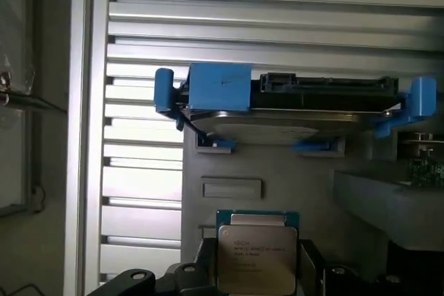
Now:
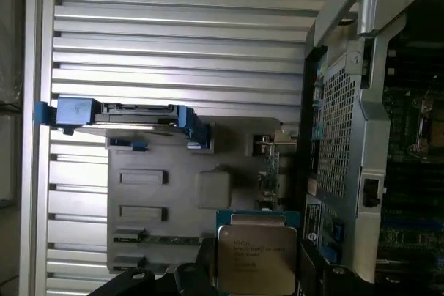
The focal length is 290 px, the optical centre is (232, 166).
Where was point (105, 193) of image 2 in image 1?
[177, 208]
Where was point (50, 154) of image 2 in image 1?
[104, 158]
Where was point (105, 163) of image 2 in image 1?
[179, 170]
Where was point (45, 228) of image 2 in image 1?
[96, 254]
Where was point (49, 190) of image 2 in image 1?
[101, 202]
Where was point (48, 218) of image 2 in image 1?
[101, 242]
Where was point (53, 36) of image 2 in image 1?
[109, 1]
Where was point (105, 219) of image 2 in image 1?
[176, 243]
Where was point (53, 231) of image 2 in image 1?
[107, 258]
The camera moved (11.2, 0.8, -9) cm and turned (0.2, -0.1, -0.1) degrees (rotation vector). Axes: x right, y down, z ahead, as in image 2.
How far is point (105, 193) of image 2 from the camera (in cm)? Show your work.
In image 1: (177, 208)
Lens distortion: small
With the camera's turn undone = (177, 208) rotated by (-0.2, 0.1, 0.1) degrees = (177, 209)
Parallax in x = 177 - 105 = 72 px
Pixels from centre = 177 - 232 = -55 px
Depth = (focal length * move right - pixels from centre * move ahead) / parallax = (290 * 11.2 - (-55) * (-9)) / 72 = (3248 - 495) / 72 = 2753 / 72 = 38.2 cm
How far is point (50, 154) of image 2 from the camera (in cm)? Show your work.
In image 1: (104, 158)
Lens distortion: small
With the camera's turn undone = (104, 158) rotated by (-0.2, 0.1, 0.1) degrees = (105, 159)
Parallax in x = 105 - 50 = 55 px
Pixels from centre = 105 - 232 = -127 px
Depth = (focal length * move right - pixels from centre * move ahead) / parallax = (290 * 11.2 - (-127) * (-9)) / 55 = (3248 - 1143) / 55 = 2105 / 55 = 38.3 cm
